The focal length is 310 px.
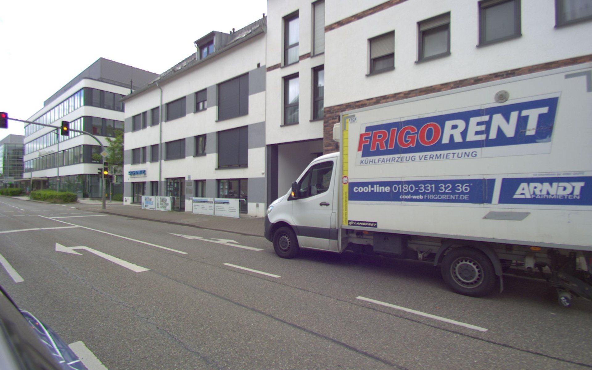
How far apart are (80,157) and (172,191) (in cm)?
2797

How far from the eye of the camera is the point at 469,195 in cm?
433

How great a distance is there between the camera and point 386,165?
204 inches

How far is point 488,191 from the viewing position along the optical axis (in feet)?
13.7

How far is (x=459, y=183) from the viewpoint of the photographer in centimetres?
441

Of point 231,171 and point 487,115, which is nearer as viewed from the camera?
point 487,115

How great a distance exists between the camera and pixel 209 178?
18568mm

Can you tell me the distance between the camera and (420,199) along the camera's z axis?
4754 mm

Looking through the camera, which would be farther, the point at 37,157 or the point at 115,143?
the point at 37,157

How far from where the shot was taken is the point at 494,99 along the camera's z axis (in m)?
4.17

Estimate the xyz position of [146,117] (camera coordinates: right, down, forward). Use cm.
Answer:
(-1183, -528, 2509)

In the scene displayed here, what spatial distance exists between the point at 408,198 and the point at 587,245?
2118mm

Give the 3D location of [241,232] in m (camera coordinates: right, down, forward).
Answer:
(-1.82, 1.70, 11.15)

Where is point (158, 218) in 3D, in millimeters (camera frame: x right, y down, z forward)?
(-7071, 1758, 16300)

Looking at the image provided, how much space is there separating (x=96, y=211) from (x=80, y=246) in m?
16.1

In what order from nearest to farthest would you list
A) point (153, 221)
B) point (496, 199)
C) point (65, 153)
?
point (496, 199), point (153, 221), point (65, 153)

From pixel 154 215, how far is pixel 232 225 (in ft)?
23.2

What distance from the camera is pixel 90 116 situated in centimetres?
4046

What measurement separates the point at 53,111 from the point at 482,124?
64.5 meters

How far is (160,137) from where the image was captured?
22838 mm

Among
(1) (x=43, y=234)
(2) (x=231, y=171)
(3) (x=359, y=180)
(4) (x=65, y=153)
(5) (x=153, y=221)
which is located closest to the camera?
(3) (x=359, y=180)

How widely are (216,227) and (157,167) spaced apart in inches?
529
